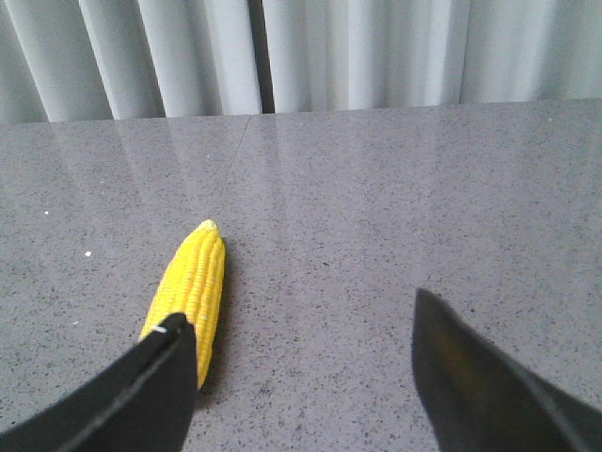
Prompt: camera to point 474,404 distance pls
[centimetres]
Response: 8

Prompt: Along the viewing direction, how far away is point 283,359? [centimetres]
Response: 34

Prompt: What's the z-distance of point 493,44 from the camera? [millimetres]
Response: 654

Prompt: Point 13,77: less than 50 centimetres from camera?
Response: No

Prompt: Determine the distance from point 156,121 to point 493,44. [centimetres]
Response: 51

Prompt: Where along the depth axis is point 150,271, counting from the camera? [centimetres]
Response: 43

